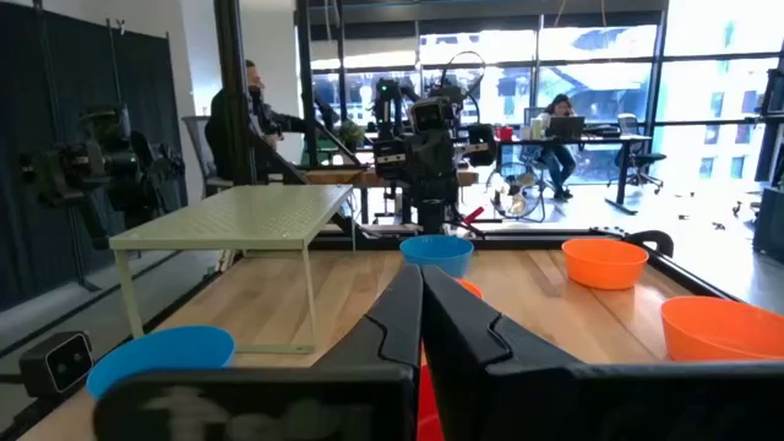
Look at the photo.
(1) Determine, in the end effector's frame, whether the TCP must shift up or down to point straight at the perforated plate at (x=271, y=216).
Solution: For pointing at the perforated plate at (x=271, y=216), the required vertical shift in the gripper's own frame is down.
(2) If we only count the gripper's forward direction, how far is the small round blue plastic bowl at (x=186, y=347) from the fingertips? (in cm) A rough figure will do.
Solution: 24 cm in the pointing direction.
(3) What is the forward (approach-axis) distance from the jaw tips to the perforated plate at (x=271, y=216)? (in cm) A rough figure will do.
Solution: About 38 cm.
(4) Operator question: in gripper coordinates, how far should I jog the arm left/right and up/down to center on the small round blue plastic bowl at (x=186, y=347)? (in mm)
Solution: Move the gripper 218 mm left and 208 mm down.
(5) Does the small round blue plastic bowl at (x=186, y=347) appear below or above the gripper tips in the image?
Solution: The small round blue plastic bowl at (x=186, y=347) appears below the gripper tips in the image.
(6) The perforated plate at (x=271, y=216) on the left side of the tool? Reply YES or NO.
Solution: YES
